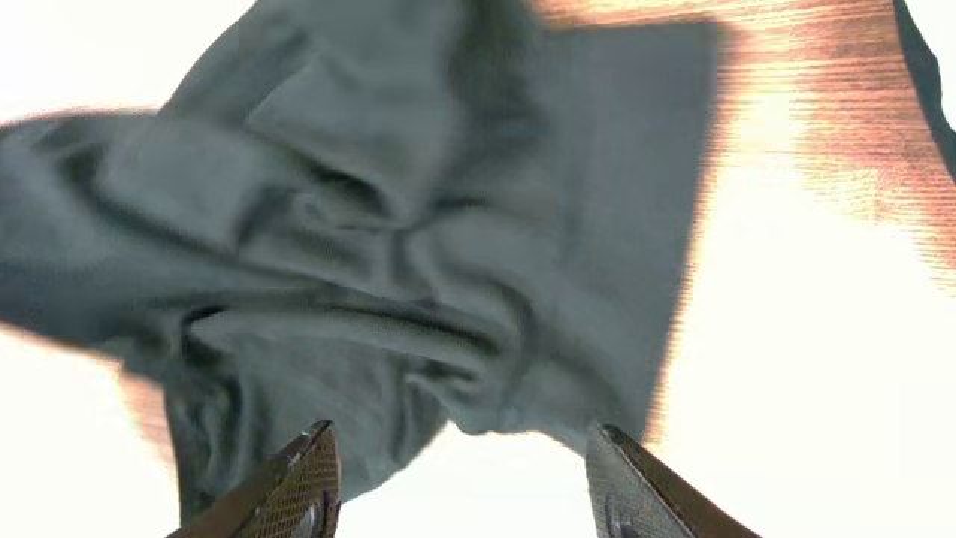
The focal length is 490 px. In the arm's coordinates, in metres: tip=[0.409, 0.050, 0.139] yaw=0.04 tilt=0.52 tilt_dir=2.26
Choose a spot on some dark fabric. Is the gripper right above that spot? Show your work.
Dark fabric: pixel (920, 60)
Going straight down, the gripper lands at: (576, 331)
Error right in the picture ≈ 0.125 m
Error up in the picture ≈ 0.109 m
Picture right, in the arm's axes = (cos(yaw), sin(yaw)) = (cos(0.04), sin(0.04)) = (0.999, 0.040)
Picture up, in the arm's axes = (-sin(yaw), cos(yaw)) = (-0.040, 0.999)
Move = error right × picture right + error up × picture up = 0.125 × (0.999, 0.040) + 0.109 × (-0.040, 0.999) = (0.121, 0.114) m
New position = tip + move = (0.409, 0.050) + (0.121, 0.114) = (0.530, 0.164) m
Length of the move = √(0.121² + 0.114²) = 0.166 m
Lined up (within 0.02 m)? 0.166 ≥ 0.02, so no
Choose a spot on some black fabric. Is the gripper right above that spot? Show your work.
Black fabric: pixel (363, 245)
Going straight down, the gripper lands at: (576, 331)
Error right in the picture ≈ -0.125 m
Error up in the picture ≈ 0.042 m
Picture right, in the arm's axes = (cos(yaw), sin(yaw)) = (cos(0.04), sin(0.04)) = (0.999, 0.040)
Picture up, in the arm's axes = (-sin(yaw), cos(yaw)) = (-0.040, 0.999)
Move = error right × picture right + error up × picture up = -0.125 × (0.999, 0.040) + 0.042 × (-0.040, 0.999) = (-0.127, 0.037) m
New position = tip + move = (0.409, 0.050) + (-0.127, 0.037) = (0.282, 0.087) m
Length of the move = √((-0.127)² + 0.037²) = 0.132 m
Lined up (within 0.02 m)? 0.132 ≥ 0.02, so no
